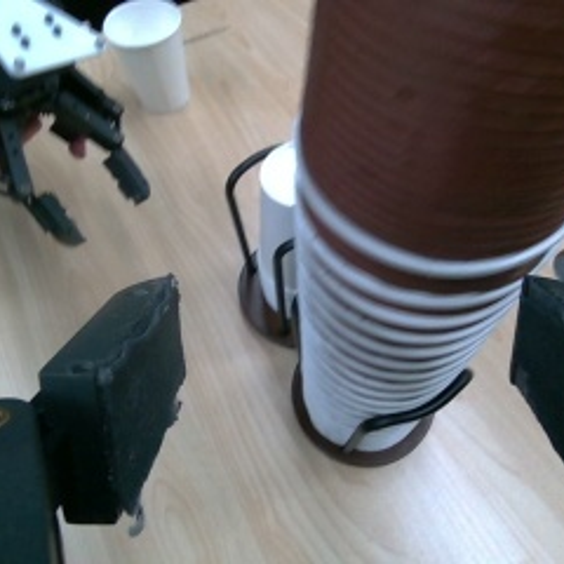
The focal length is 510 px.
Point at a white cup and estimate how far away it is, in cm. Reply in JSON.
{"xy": [163, 88], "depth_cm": 52.5}
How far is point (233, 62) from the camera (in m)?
0.59
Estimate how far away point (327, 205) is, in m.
0.15
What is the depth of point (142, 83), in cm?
51.9
